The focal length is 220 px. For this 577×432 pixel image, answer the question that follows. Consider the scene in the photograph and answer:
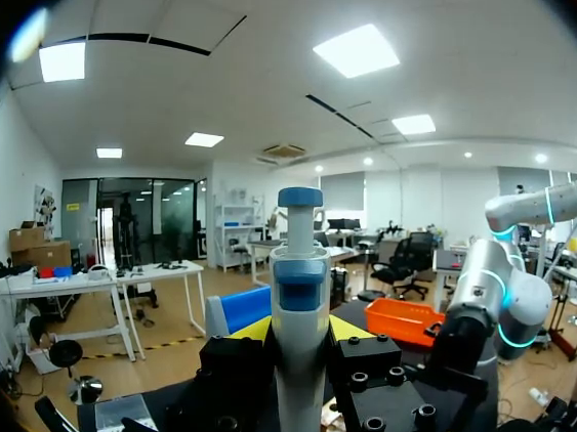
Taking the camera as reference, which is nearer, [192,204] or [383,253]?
[383,253]

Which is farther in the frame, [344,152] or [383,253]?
[344,152]

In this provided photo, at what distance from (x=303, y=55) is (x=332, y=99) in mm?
910

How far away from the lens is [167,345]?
1.557 m

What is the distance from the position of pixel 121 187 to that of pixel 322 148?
5102 mm

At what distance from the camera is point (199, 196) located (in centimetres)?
607.9

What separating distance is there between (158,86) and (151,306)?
2.808 m

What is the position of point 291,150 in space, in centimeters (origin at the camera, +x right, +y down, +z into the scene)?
(5.7, -138.3, 448.2)

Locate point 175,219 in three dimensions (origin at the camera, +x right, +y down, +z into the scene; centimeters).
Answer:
(-313.7, 4.2, 549.6)

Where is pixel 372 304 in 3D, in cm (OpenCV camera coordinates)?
(31.1, 32.5, 71.6)

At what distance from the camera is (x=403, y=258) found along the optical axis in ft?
8.906

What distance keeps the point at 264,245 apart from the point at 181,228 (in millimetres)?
3400

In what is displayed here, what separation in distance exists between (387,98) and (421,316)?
2.525m

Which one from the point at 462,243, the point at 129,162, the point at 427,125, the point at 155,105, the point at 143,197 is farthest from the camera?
the point at 143,197

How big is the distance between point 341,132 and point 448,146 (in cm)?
206.4

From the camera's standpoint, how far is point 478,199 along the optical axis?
11.860 ft

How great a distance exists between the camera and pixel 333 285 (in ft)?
9.711

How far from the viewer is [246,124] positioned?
3.197m

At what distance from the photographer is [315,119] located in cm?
301.7

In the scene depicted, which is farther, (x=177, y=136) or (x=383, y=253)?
(x=383, y=253)

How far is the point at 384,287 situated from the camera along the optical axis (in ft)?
10.231

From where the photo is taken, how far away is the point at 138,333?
165.6 centimetres

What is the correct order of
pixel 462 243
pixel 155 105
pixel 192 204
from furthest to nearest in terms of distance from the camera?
pixel 192 204
pixel 462 243
pixel 155 105
